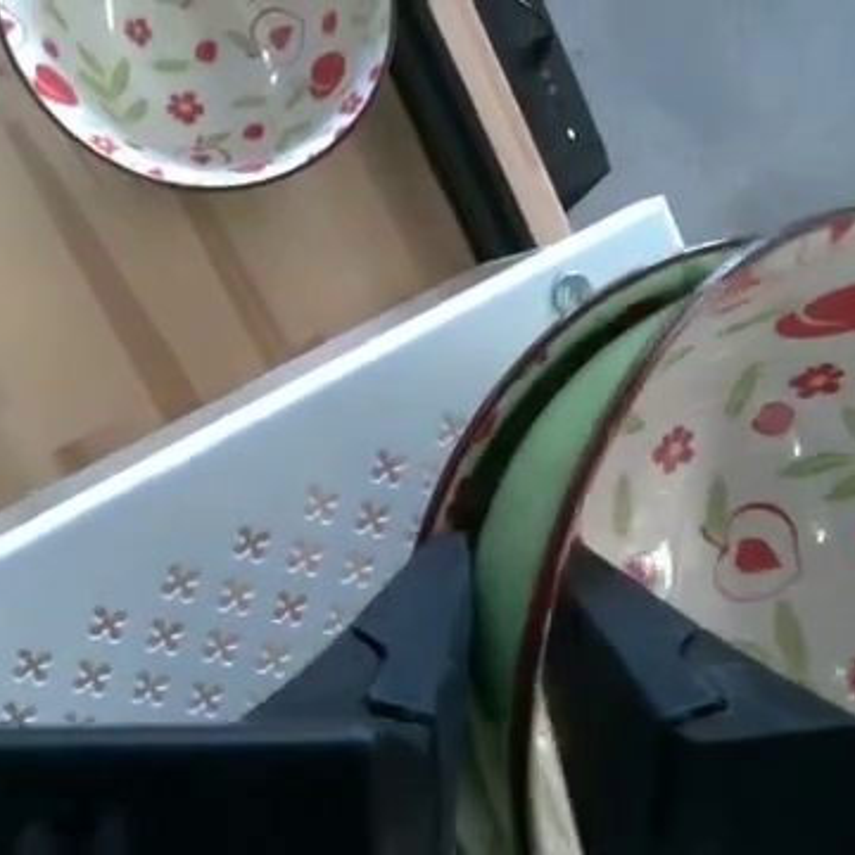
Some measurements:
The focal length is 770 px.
the red-flowered bowl at (210, 91) separation from fingertips (cm) = 24.2
